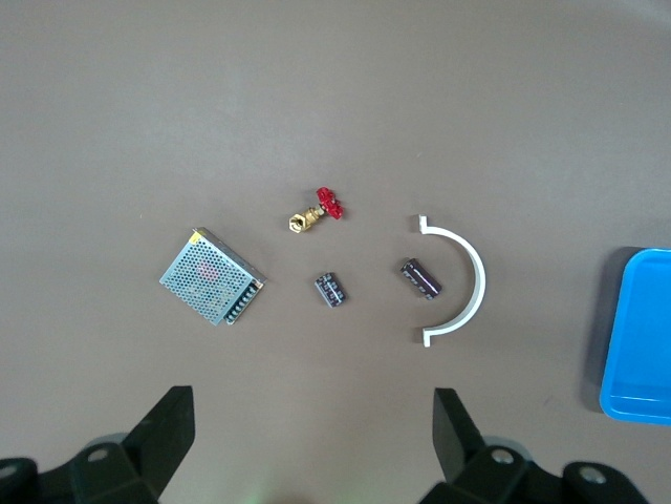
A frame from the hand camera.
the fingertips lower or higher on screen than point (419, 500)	higher
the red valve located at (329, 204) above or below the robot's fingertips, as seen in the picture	above
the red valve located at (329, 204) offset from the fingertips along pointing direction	415 millimetres
